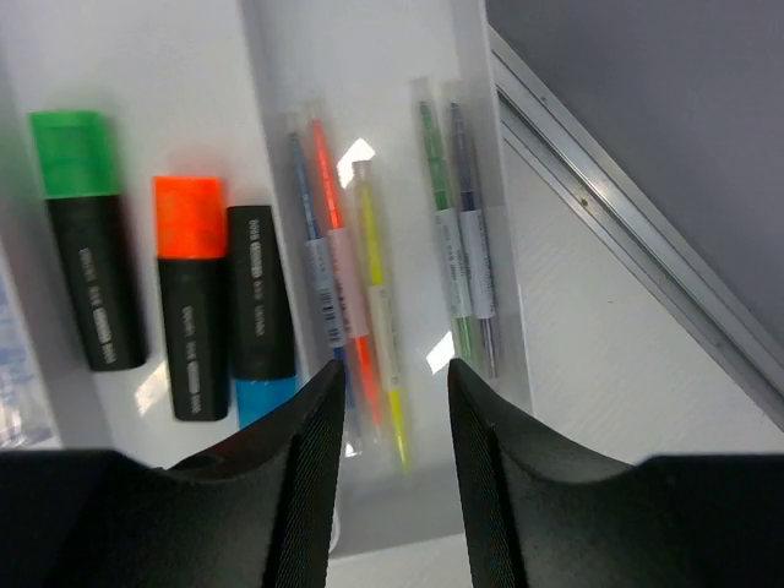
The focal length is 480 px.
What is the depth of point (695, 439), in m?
0.25
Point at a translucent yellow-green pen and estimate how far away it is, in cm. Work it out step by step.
Position in the image: (382, 317)
Edges: (360, 162), (403, 468)
Size in the image = √((403 - 360)² + (468 - 162)²) = 309 px
Actual size ≈ 14.5 cm
Distance from the camera = focal length × actual size / size in the image = 480 × 14.5 / 309 = 22.5 cm
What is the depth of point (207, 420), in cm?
21.3
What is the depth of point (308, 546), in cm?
8.8
